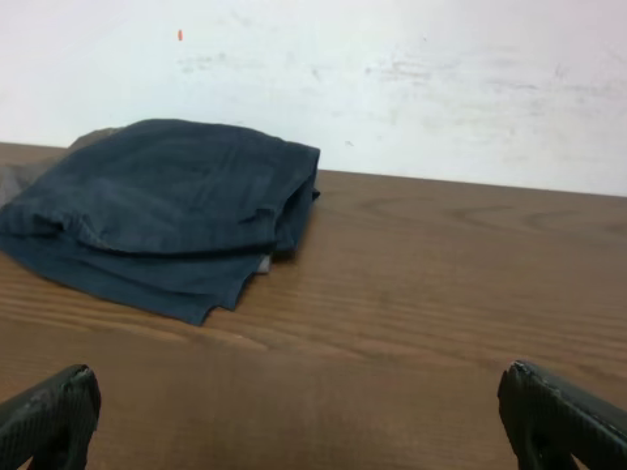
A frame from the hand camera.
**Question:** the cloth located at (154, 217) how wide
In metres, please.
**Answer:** roughly 0.245 m

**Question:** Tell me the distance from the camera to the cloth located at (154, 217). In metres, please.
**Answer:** Maybe 0.367 m.

